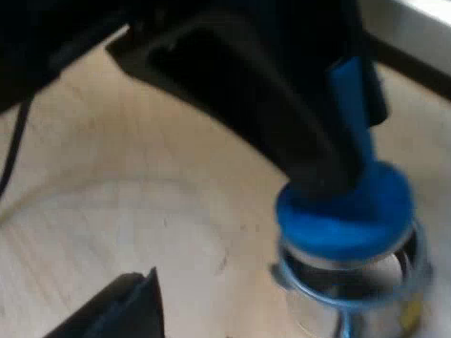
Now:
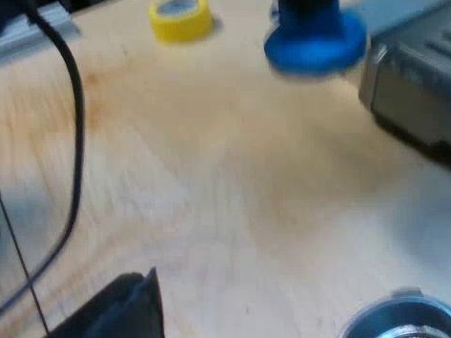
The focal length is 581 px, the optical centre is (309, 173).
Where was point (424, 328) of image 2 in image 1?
hidden
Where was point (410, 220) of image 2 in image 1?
hidden
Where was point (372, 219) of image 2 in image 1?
hidden
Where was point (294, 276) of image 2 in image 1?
[213, 185]
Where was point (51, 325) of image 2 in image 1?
out of view
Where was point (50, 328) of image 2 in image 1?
out of view
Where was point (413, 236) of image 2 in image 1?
hidden
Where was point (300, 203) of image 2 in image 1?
hidden
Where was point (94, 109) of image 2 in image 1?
out of view
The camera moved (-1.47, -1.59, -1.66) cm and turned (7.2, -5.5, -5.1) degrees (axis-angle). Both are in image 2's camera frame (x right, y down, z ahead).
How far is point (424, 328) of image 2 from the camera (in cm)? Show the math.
Match in image 1: hidden, so can't triangulate
Depth by eye ≈ 26.9 cm
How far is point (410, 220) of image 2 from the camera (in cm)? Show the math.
Match in image 1: hidden, so can't triangulate
Depth by eye ≈ 34.8 cm
